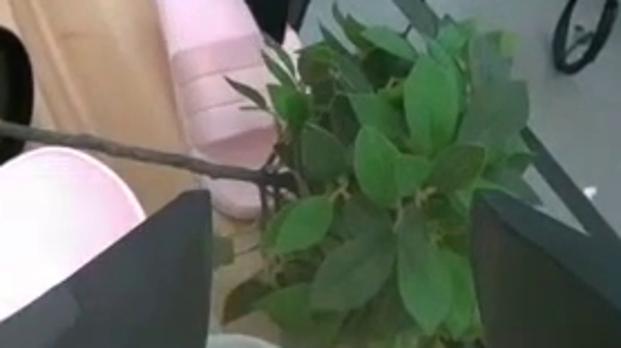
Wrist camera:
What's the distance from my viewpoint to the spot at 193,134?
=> 0.49 metres
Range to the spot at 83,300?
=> 0.07 metres
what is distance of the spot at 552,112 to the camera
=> 1.94 metres
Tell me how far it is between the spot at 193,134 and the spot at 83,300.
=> 0.43 metres
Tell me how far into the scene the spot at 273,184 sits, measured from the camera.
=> 0.42 metres
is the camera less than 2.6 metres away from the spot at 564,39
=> Yes
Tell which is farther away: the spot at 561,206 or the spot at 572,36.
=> The spot at 572,36
